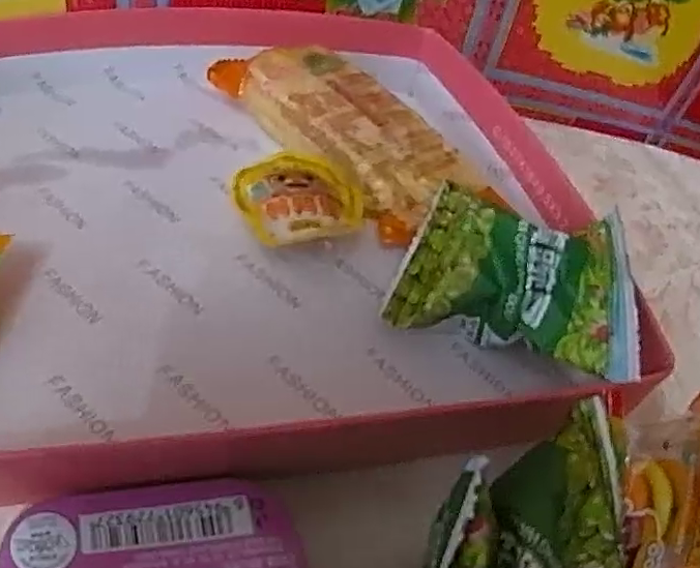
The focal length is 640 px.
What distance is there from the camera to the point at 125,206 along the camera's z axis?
0.591 feet

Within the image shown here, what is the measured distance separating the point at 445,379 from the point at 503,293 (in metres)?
0.03

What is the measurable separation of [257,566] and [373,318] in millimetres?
86

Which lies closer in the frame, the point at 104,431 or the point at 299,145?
the point at 104,431

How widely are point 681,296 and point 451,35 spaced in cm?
14.2

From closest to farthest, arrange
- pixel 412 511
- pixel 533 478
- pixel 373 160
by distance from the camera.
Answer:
pixel 533 478 → pixel 412 511 → pixel 373 160

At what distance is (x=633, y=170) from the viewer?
29.8cm

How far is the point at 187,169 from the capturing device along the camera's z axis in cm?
19.9

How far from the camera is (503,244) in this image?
16.0 centimetres

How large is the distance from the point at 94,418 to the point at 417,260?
0.10 meters

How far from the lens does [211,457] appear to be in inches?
4.46

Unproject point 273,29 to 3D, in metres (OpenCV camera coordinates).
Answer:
(-0.023, -0.101, 0.237)

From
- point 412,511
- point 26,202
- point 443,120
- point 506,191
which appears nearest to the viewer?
point 412,511

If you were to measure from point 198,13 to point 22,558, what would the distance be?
201 millimetres

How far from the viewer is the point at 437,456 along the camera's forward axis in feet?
0.49

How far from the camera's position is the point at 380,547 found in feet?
0.43

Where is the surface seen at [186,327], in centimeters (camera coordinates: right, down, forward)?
(-4.1, 1.1, 15.6)

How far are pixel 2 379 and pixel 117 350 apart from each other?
1.15 inches

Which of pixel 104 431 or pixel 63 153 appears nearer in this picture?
pixel 104 431

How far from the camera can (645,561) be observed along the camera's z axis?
130 millimetres

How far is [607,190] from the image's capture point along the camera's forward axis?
10.76 inches

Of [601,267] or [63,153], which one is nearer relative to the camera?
[601,267]

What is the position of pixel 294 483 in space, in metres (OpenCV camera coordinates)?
(-0.012, 0.044, 0.135)
